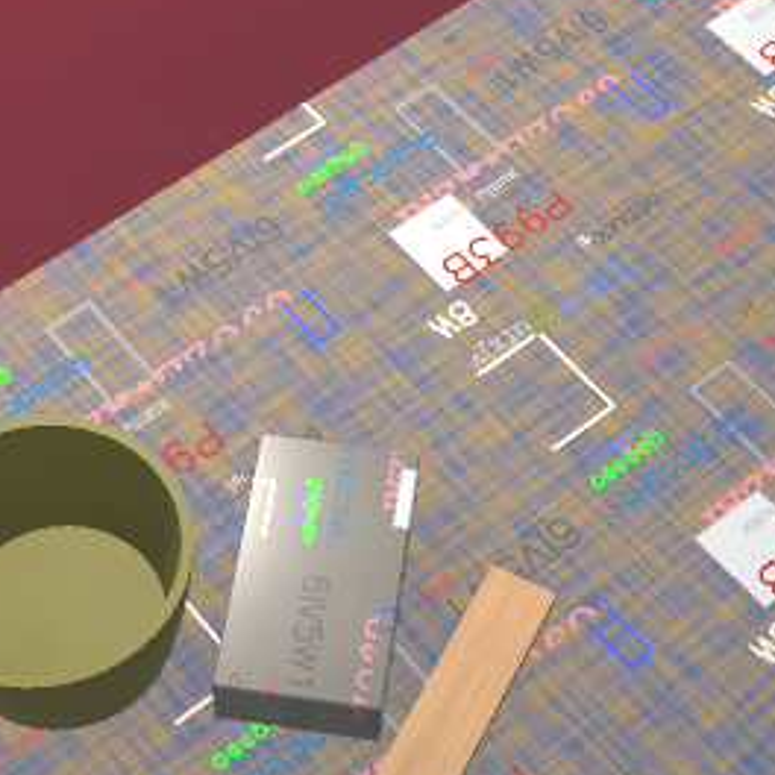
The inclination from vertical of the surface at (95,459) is 8°.
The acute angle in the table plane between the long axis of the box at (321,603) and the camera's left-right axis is 82°.
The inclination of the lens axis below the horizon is 58°.
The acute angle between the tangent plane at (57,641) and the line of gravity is 90°.
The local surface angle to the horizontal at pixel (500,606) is 0°.
